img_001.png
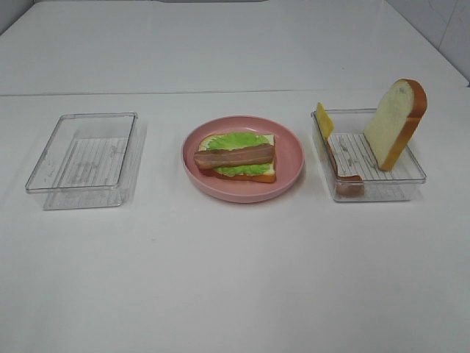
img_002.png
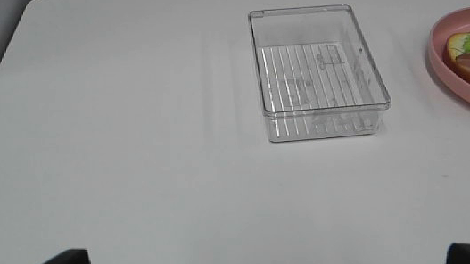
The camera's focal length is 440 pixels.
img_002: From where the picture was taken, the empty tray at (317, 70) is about 562mm away.
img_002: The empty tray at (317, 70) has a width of 143mm.
